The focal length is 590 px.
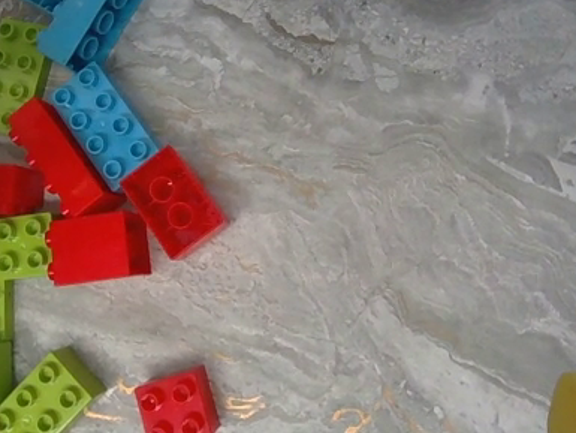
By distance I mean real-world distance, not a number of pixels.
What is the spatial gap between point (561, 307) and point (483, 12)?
0.497ft

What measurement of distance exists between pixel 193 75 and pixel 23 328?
16.3cm

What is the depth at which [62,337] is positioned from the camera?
30.6cm

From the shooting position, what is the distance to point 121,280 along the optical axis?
305 mm

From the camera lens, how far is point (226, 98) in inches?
12.11

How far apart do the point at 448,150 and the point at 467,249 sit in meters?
0.05

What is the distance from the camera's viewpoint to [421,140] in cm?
29.6

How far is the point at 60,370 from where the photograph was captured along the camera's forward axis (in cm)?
28.5

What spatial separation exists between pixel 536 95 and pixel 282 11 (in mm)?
137

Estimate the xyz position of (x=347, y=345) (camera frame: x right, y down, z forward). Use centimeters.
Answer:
(2.9, 6.3, 29.2)

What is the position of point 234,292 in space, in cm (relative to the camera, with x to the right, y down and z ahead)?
(-2.8, 3.9, 29.9)

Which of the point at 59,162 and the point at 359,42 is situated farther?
the point at 359,42

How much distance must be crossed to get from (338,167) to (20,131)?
16.1 centimetres

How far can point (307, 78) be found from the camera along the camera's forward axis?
0.30m

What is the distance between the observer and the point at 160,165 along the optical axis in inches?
11.25

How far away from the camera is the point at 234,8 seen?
311mm

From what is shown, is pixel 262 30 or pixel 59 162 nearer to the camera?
pixel 59 162

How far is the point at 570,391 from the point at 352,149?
216 millimetres

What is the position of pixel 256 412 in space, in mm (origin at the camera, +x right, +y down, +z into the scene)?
(-16, 97, 294)

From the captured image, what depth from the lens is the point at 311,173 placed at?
0.30 metres
